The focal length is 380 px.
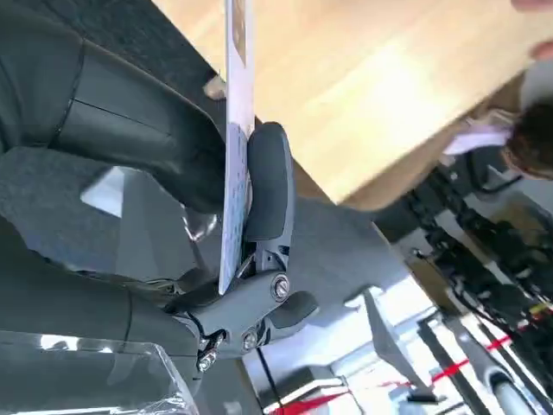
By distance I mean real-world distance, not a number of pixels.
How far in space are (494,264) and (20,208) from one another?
74.77 inches

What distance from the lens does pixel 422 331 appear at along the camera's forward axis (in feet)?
16.704

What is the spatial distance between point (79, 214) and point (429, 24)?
130.9 cm

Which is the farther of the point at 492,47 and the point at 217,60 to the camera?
the point at 492,47

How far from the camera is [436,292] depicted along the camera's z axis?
6.924ft

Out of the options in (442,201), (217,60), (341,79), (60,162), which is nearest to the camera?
(217,60)

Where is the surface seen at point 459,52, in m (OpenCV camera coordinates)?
(0.207, -0.177, 0.446)

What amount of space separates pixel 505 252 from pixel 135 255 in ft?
4.885

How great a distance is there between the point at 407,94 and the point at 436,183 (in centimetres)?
162.6

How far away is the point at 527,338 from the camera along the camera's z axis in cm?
153.0

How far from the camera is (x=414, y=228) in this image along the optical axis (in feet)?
9.046

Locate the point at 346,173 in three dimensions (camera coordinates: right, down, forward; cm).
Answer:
(9.6, -4.7, 53.0)

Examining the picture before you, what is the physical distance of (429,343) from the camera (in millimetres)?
5017

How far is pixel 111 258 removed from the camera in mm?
1609

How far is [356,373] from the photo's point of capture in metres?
5.424

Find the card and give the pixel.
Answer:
(236,147)

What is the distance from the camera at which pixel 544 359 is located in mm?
1457

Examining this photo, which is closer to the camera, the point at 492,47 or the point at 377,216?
the point at 492,47
